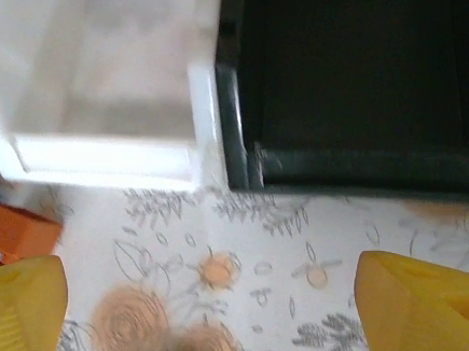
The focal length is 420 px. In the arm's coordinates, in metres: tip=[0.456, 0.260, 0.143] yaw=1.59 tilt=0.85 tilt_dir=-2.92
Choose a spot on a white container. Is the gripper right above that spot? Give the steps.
White container: at (106, 158)
Spot straight below the gripper: (266, 280)
Offset right in the image: about -0.069 m
Offset up in the image: about 0.055 m
Image right, in the arm's axes = (cos(yaw), sin(yaw)) = (cos(1.59), sin(1.59)) = (-0.019, 1.000)
Image up, in the arm's axes = (-sin(yaw), cos(yaw)) = (-1.000, -0.019)
Move = offset right * image right + offset up * image up = -0.069 * (-0.019, 1.000) + 0.055 * (-1.000, -0.019) = (-0.054, -0.070) m
Goal = tip + move = (0.456, 0.260) + (-0.054, -0.070) = (0.402, 0.190) m
Length of the move = sqrt((-0.054)^2 + (-0.070)^2) = 0.088 m
Lined up (within 0.02 m)? 0.088 >= 0.02, so no
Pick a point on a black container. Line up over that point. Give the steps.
Black container: at (375, 169)
Spot straight below the gripper: (266, 280)
Offset right in the image: about 0.052 m
Offset up in the image: about 0.042 m
Image right, in the arm's axes = (cos(yaw), sin(yaw)) = (cos(1.59), sin(1.59)) = (-0.019, 1.000)
Image up, in the arm's axes = (-sin(yaw), cos(yaw)) = (-1.000, -0.019)
Move = offset right * image right + offset up * image up = 0.052 * (-0.019, 1.000) + 0.042 * (-1.000, -0.019) = (-0.043, 0.051) m
Goal = tip + move = (0.456, 0.260) + (-0.043, 0.051) = (0.413, 0.311) m
Length of the move = sqrt((-0.043)^2 + 0.051^2) = 0.067 m
Lined up before moving (within 0.02 m)? 0.067 >= 0.02, so no
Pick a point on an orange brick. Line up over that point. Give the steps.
Orange brick: at (14, 228)
Spot straight below the gripper: (266, 280)
Offset right in the image: about -0.122 m
Offset up in the image: about 0.025 m
Image right, in the arm's axes = (cos(yaw), sin(yaw)) = (cos(1.59), sin(1.59)) = (-0.019, 1.000)
Image up, in the arm's axes = (-sin(yaw), cos(yaw)) = (-1.000, -0.019)
Move = offset right * image right + offset up * image up = -0.122 * (-0.019, 1.000) + 0.025 * (-1.000, -0.019) = (-0.023, -0.122) m
Goal = tip + move = (0.456, 0.260) + (-0.023, -0.122) = (0.433, 0.138) m
Length of the move = sqrt((-0.023)^2 + (-0.122)^2) = 0.124 m
Lined up before moving (within 0.02 m)? 0.124 >= 0.02, so no
